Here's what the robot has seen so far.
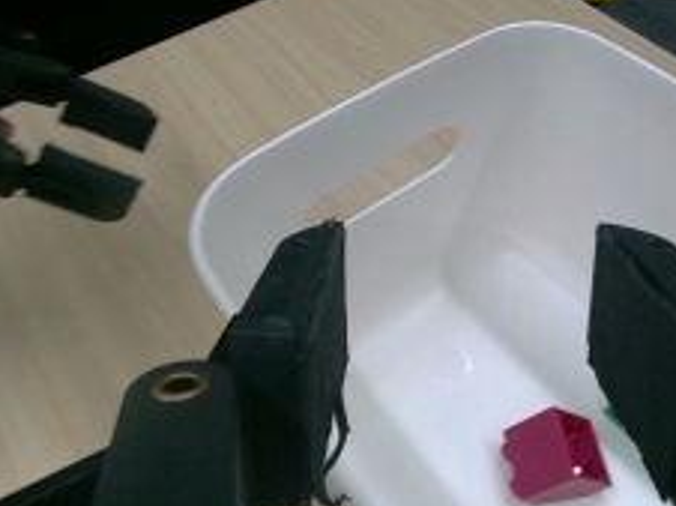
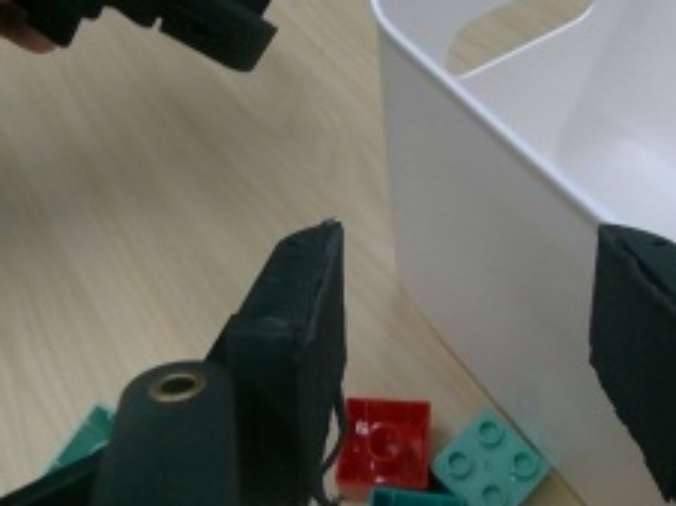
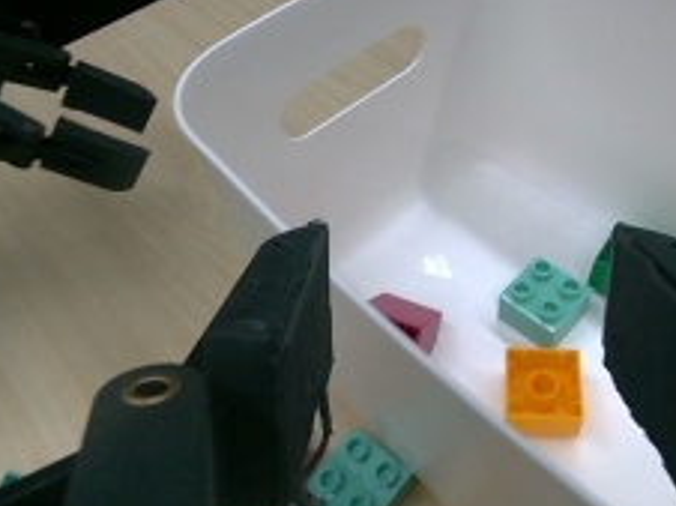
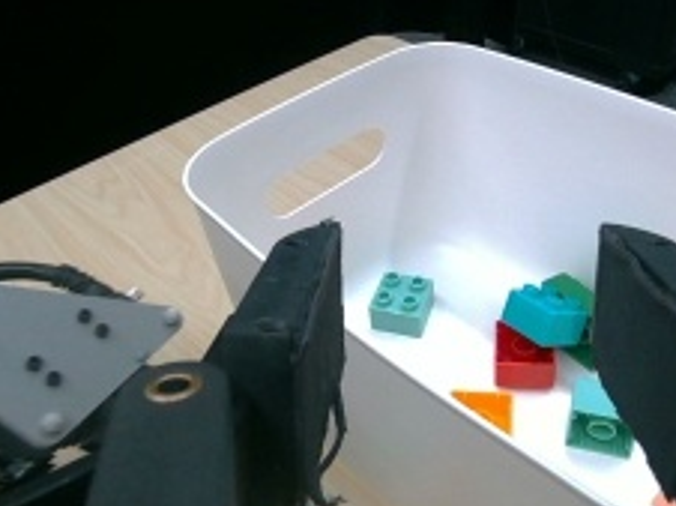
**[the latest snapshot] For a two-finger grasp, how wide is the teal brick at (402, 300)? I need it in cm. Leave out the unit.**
3.5

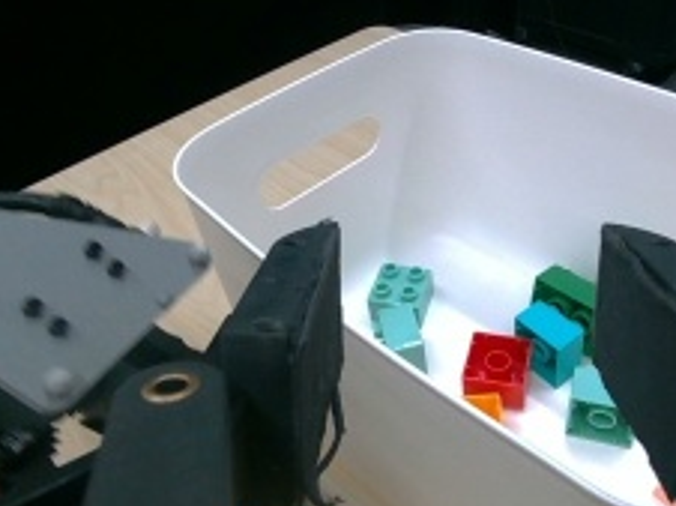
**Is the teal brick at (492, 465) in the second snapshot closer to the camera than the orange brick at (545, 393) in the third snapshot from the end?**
yes

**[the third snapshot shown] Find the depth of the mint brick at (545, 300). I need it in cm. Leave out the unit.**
30.0

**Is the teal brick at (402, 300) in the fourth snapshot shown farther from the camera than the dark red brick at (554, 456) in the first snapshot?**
yes

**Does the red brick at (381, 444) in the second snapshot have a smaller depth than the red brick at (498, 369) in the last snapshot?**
yes

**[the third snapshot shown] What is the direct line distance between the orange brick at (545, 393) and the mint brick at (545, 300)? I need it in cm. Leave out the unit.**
4.3

